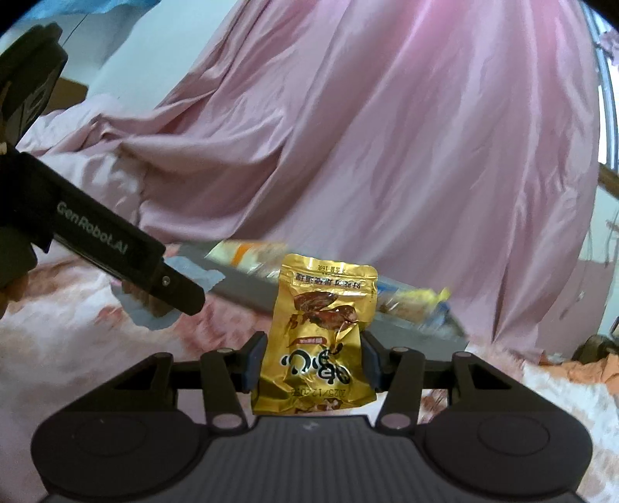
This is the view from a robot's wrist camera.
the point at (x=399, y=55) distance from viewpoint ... 0.549 meters
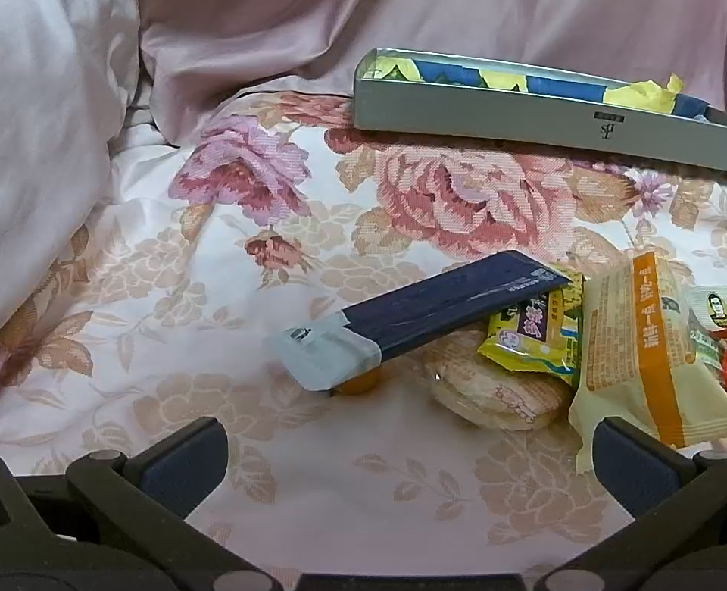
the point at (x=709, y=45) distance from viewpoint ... 0.665 meters
